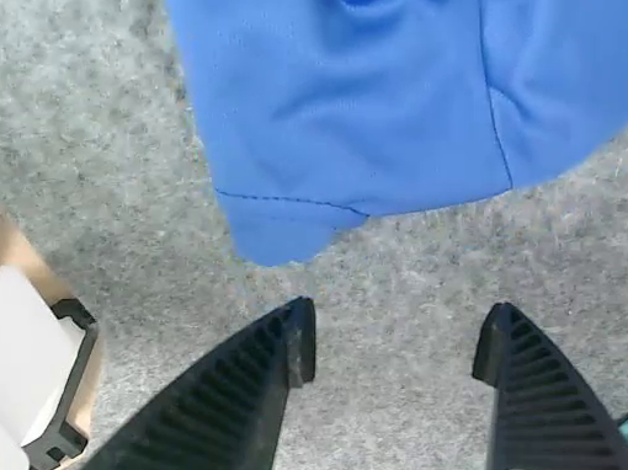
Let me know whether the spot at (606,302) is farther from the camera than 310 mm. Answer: no
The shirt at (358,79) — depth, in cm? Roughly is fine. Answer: roughly 18 cm
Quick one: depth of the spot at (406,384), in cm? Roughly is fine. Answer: roughly 24 cm
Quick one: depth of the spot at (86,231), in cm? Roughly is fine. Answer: roughly 21 cm
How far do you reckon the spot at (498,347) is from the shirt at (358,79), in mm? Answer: roughly 104 mm
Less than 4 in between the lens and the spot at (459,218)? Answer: no
